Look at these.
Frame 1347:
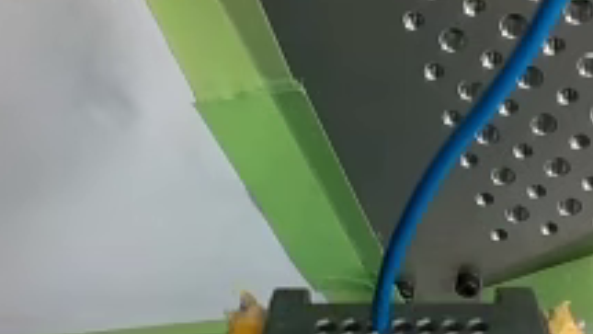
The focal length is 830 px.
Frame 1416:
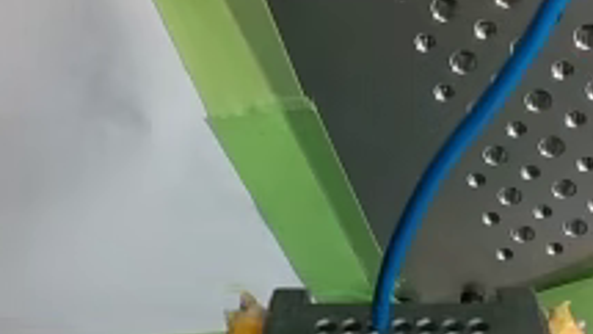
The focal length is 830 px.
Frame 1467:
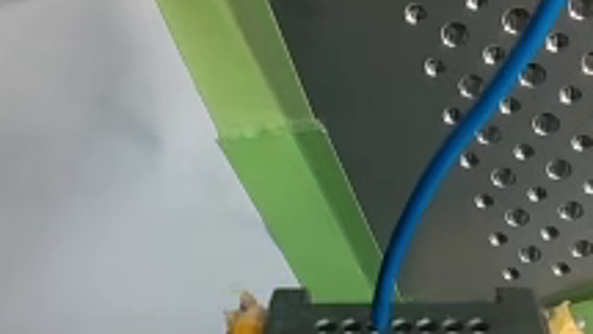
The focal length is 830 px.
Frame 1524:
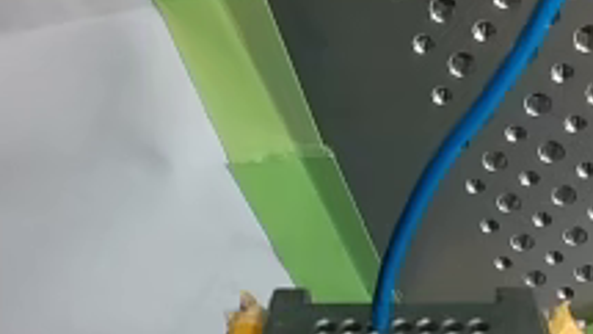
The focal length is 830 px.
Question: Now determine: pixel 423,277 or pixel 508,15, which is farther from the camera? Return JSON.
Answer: {"value": "pixel 423,277"}

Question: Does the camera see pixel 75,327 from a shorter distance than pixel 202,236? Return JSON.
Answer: {"value": false}

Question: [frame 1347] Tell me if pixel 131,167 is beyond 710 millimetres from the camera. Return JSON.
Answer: {"value": false}

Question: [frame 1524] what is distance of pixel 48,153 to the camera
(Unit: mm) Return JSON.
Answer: {"value_mm": 359}

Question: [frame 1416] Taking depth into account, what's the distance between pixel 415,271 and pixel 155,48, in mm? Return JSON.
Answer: {"value_mm": 138}

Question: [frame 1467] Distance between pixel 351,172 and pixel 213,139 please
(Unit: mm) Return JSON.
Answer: {"value_mm": 55}

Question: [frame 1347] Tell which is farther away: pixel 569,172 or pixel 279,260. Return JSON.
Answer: {"value": "pixel 279,260"}

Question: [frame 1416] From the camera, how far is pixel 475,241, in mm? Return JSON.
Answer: {"value_mm": 326}

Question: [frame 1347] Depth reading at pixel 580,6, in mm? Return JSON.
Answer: {"value_mm": 254}

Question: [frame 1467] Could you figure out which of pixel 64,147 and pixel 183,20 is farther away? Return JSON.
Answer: {"value": "pixel 64,147"}

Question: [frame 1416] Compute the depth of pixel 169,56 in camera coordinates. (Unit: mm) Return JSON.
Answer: {"value_mm": 307}

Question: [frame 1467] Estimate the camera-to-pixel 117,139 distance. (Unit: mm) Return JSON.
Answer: {"value_mm": 343}

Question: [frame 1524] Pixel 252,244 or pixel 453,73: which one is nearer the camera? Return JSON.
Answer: {"value": "pixel 453,73"}

